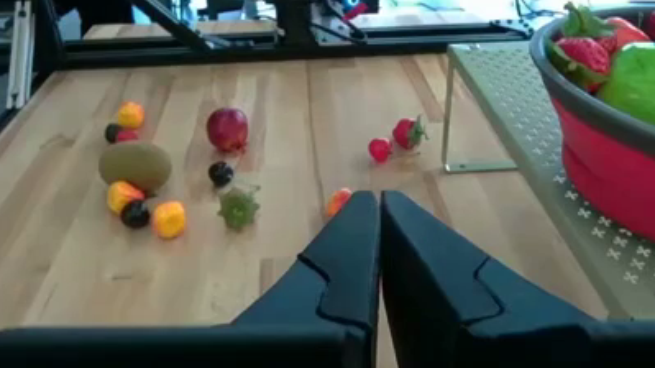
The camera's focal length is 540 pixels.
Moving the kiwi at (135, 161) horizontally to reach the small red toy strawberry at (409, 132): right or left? Right
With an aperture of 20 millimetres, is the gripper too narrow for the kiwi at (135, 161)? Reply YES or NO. YES
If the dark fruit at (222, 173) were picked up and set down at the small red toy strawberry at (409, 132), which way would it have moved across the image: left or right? Right
